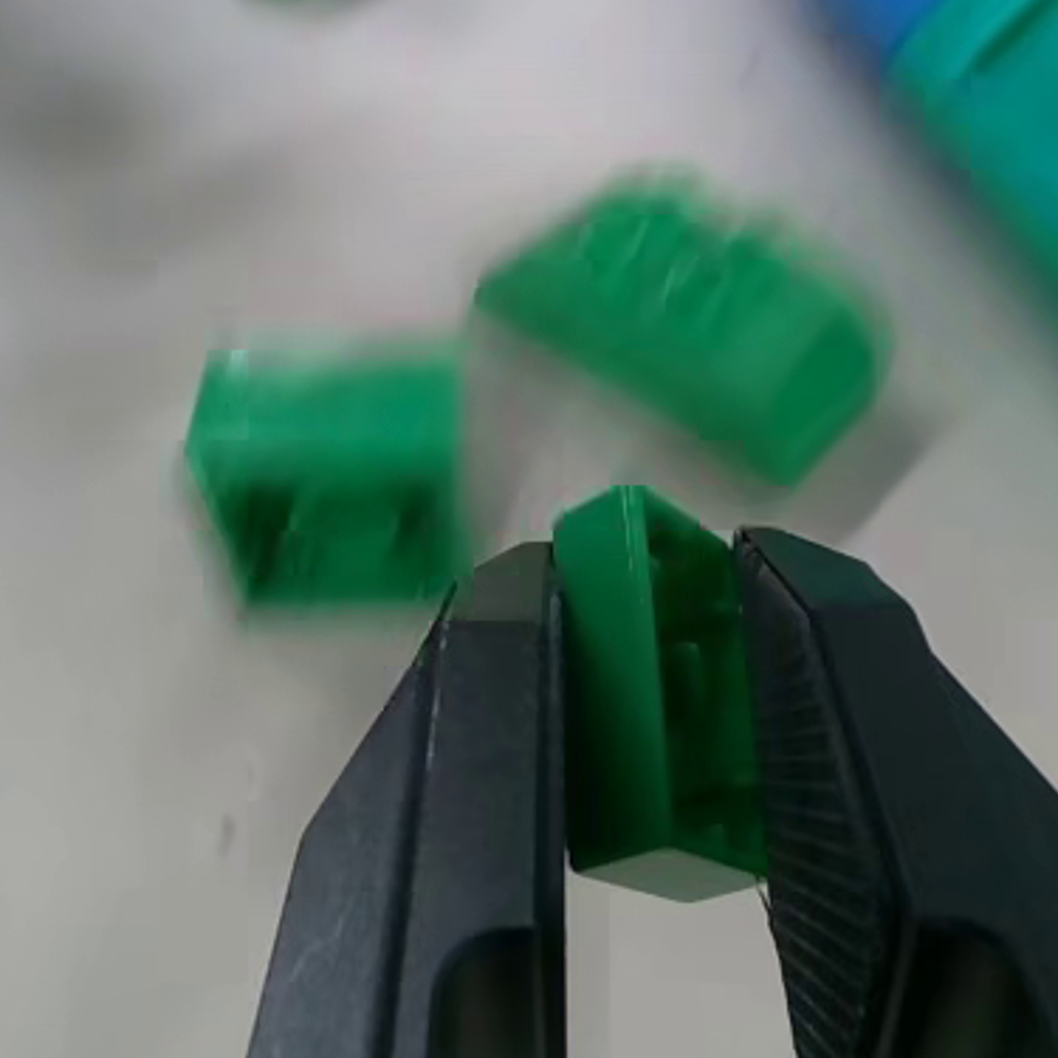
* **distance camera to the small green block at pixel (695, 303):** 16.8 cm
